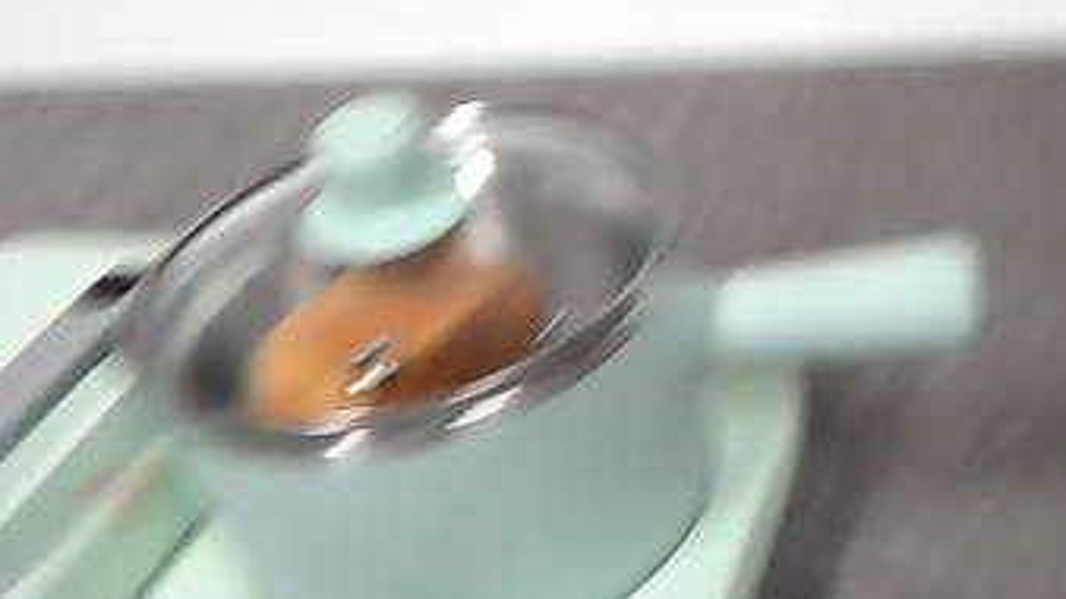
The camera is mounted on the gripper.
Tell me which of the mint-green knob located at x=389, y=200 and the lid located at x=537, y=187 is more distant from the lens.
lid
